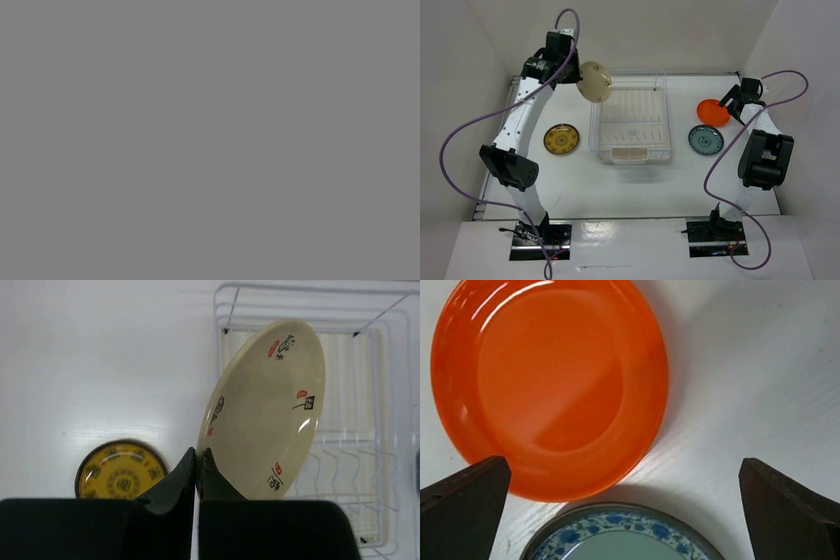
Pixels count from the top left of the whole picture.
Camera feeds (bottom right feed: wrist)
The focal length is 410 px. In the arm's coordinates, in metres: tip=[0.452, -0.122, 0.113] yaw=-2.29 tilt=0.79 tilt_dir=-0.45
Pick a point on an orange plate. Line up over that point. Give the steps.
Orange plate: at (552, 367)
Going straight down, the gripper lands at: (670, 431)
Gap right in the picture ≈ -0.071 m
Gap up in the picture ≈ 0.037 m
Picture right, in the arm's axes = (cos(yaw), sin(yaw)) = (cos(-2.29), sin(-2.29)) = (-0.659, -0.752)
Picture up, in the arm's axes = (-sin(yaw), cos(yaw)) = (0.752, -0.659)
Move = gap right · picture right + gap up · picture up = -0.071 · (-0.659, -0.752) + 0.037 · (0.752, -0.659) = (0.075, 0.029) m
Goal = tip + move = (0.452, -0.122) + (0.075, 0.029) = (0.527, -0.093) m
Distance to move = √(0.075² + 0.029²) = 0.080 m
Lined up already (within 0.02 m)? 0.080 ≥ 0.02, so no
